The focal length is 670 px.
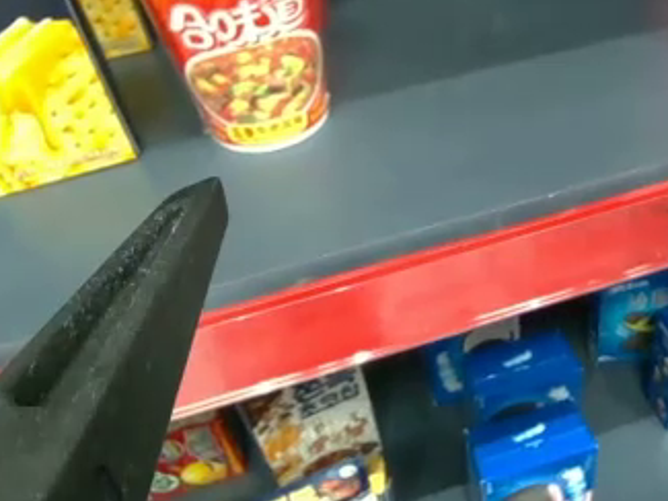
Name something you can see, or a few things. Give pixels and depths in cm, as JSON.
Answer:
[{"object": "cup noodle", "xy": [235, 7], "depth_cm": 30.0}]

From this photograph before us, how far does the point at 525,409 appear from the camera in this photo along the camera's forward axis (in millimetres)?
551

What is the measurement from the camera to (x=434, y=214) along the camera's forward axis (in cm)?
30.2

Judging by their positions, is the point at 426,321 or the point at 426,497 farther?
the point at 426,497

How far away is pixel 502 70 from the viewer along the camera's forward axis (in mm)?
386

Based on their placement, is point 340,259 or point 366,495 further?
point 366,495

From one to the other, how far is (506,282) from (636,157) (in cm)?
9.1

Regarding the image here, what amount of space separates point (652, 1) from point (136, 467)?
17.85 inches

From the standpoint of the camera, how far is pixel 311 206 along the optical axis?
0.321 m

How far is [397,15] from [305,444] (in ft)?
1.254

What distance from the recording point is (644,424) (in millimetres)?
627

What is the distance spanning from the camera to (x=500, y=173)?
12.42 inches

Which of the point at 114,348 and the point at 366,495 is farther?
the point at 366,495

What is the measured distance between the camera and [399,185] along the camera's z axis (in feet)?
1.056

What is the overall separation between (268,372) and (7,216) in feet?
0.529

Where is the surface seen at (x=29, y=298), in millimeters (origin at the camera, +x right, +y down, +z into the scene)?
(-127, 20, 308)

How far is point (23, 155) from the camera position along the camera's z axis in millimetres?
356

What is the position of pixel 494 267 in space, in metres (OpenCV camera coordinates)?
(0.073, 0.007, 0.296)
